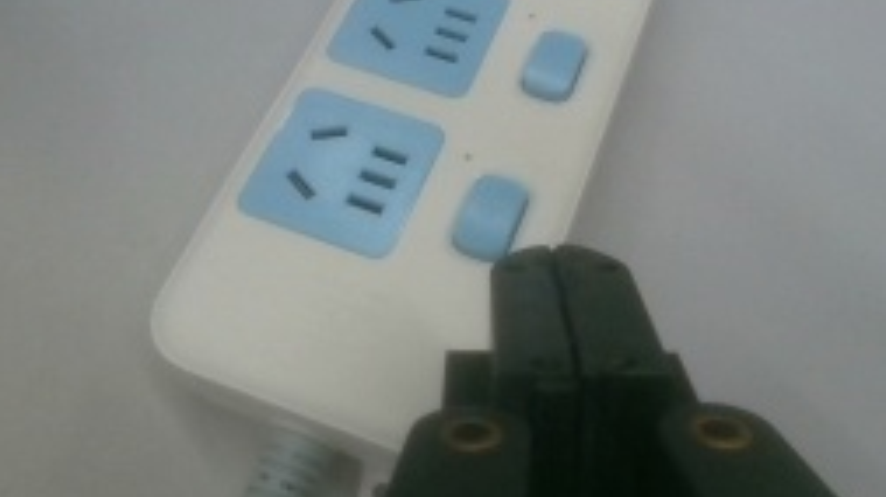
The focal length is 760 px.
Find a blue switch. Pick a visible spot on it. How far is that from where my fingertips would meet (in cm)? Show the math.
Where the fingertips would meet: pixel (545, 302), depth ≈ 11.2 cm
Blue switch: pixel (495, 204), depth ≈ 15.6 cm
Ahead = object depth − fingertip depth = 15.6 − 11.2 = 4.4 cm
Right of the fingertips ≈ -0.7 cm
Down from the fingertips ≈ -1.8 cm
Total distance = √(ahead² + right² + down²) = √(4.4² + (-0.7)² + (-1.8)²) = 4.8 cm
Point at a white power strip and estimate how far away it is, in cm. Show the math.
Position in the image: (411, 173)
Edge pixels: (305, 58), (568, 218)
Span in pixels = √((568 − 305)² + (218 − 58)²) = 308 px
Physical span ≈ 7.0 cm
Depth = focal length × physical span ÷ span in pixels = 760 × 7.0 ÷ 308 = 17.3 cm
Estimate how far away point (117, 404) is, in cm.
16.7
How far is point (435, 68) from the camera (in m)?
0.172
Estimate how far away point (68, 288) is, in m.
0.178
